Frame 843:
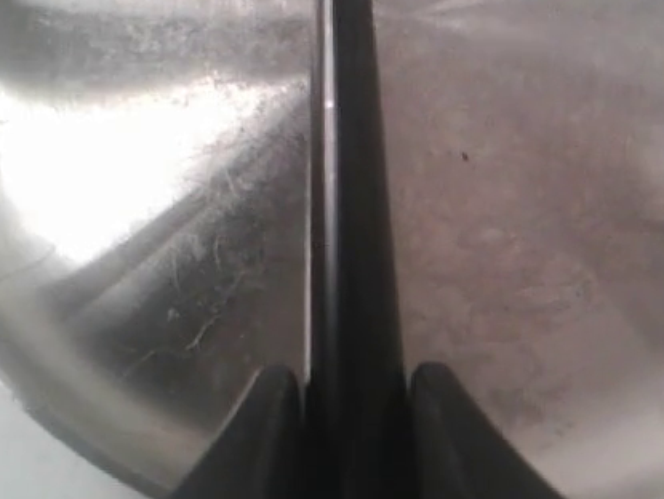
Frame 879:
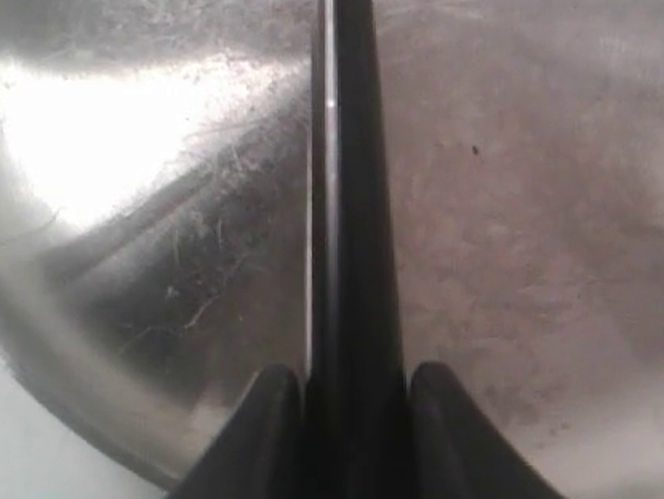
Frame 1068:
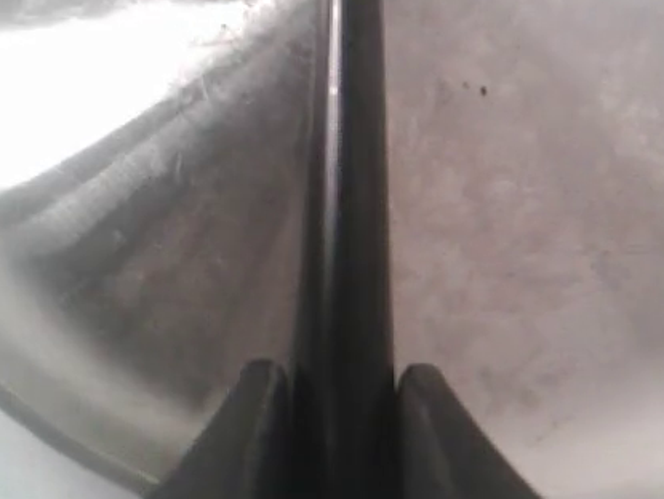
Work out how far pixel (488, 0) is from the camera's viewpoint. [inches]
6.4
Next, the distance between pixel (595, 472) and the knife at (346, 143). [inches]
2.9
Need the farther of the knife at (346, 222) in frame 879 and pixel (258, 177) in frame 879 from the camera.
pixel (258, 177) in frame 879
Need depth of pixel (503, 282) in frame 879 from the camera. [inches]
7.1
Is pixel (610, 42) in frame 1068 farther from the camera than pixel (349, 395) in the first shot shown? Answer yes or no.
Yes
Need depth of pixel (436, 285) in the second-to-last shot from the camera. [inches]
7.1
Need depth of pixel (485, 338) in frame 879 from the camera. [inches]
7.0
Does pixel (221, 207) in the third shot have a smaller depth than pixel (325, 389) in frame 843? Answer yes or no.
No
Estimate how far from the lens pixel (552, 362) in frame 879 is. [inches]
7.0
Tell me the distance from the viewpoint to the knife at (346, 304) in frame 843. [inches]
4.9
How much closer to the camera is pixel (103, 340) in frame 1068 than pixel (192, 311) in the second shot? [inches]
1.3
